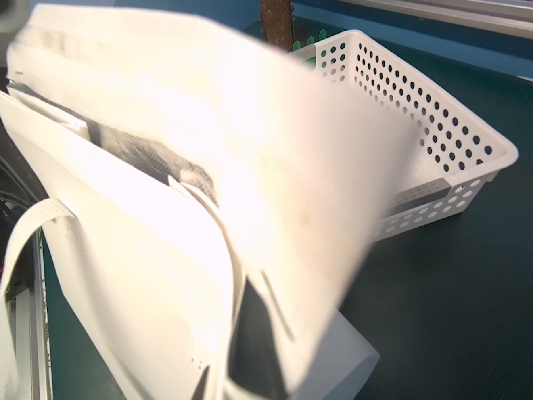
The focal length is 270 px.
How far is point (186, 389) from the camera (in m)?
0.15
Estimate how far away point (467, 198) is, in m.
0.28
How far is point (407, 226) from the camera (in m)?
0.29
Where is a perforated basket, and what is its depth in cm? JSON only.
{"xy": [462, 153], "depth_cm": 28.5}
